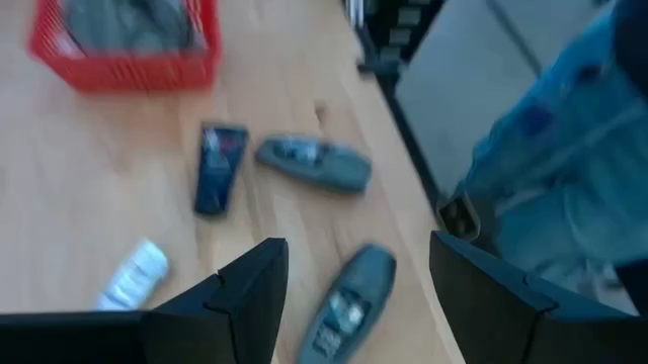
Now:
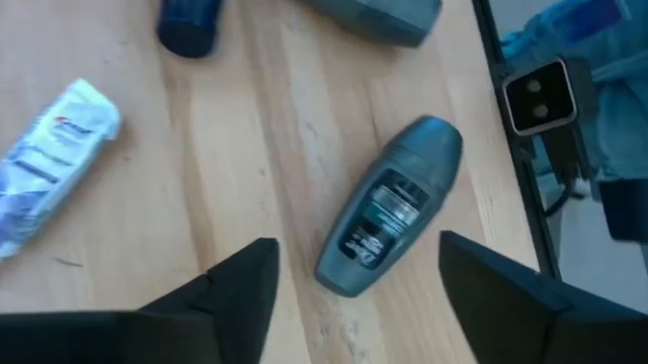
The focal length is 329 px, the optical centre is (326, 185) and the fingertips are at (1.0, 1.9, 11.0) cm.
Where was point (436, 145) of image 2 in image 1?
[373, 265]
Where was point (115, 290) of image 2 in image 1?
out of view
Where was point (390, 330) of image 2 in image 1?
out of view
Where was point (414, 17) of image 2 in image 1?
[353, 179]
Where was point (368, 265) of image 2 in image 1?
[331, 358]
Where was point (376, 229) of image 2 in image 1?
[336, 329]
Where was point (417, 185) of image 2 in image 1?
[361, 297]
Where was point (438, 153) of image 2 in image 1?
[375, 271]
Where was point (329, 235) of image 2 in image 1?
[306, 334]
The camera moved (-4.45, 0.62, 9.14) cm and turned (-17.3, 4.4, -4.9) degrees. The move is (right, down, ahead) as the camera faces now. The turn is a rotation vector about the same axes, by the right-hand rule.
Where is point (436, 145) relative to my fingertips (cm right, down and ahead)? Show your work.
In image 1: (373, 265)
Lens distortion: small
With the camera's turn undone = (373, 265) rotated by (17.3, -4.4, 4.9) degrees = (344, 166)
Disparity in x = 344 - 436 = -92 px
Pixels from centre = 344 - 326 = 18 px
Depth = (focal length × move right - pixels from centre × move ahead) / disparity = (329 × (-4.45) - 18 × 9.14) / (-92) = (-1464.05 - 164.52) / (-92) = -1628.57 / (-92) = 17.7 cm
Right of the camera = (x - centre x) × depth / focal length = (436 - 326) × 17.7 / 329 = 5.9 cm
Down from the camera = (y - centre y) × depth / focal length = (145 - 185) × 17.7 / 329 = -2.2 cm
Offset = (right, down, depth) - fingertips = (5.9, -2.2, 17.7) - (1.0, 1.9, 11.0) = (4.9, -4.1, 6.7) cm
Would the fingertips close on that exact spot? no
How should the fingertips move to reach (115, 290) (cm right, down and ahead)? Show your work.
In image 1: out of view, so can't triangulate
Depth ≈ 15.5 cm
Right of the camera ≈ -10.1 cm
Down from the camera ≈ 5.0 cm
Offset = (right, down, depth) - fingertips = (-10.1, 5.0, 15.5) - (1.0, 1.9, 11.0) = (-11.1, 3.1, 4.5) cm
Would the fingertips close on that exact spot? no
